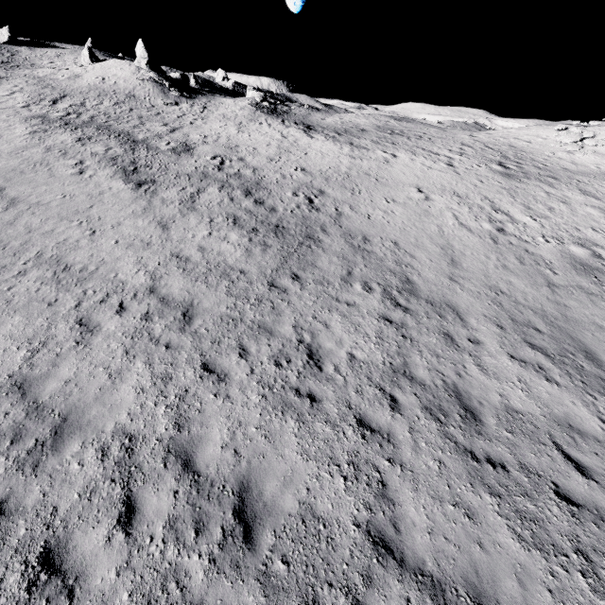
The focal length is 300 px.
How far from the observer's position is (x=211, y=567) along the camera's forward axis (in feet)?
15.3

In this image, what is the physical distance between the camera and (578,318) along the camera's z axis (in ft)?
38.0

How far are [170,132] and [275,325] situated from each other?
23.9m

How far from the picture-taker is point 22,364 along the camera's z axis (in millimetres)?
7309

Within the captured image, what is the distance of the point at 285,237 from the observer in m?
13.7

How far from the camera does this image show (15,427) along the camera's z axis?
6.09 metres

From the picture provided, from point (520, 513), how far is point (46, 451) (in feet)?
29.9

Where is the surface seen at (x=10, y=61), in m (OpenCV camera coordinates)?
(-41.61, -34.32, 43.16)

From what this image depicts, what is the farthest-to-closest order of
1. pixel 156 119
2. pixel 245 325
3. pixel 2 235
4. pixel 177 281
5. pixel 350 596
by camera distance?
pixel 156 119
pixel 2 235
pixel 177 281
pixel 245 325
pixel 350 596

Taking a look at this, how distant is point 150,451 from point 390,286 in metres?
9.27

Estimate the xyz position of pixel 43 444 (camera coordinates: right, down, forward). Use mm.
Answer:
(-5046, 2767, 5883)

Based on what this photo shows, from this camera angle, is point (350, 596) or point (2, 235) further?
point (2, 235)

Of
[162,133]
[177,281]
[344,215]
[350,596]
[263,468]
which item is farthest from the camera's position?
[162,133]

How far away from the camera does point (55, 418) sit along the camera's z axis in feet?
20.8

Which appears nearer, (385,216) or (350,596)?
(350,596)

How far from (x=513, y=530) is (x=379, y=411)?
308 centimetres

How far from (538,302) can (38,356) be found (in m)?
16.7

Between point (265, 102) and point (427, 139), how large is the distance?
857 inches

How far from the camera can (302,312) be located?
9953 mm

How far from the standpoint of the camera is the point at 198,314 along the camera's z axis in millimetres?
9367

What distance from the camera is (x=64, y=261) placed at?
35.4ft

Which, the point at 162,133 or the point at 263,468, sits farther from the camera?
the point at 162,133

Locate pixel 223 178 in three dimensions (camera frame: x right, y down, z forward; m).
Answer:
(-4.79, -7.55, 18.38)
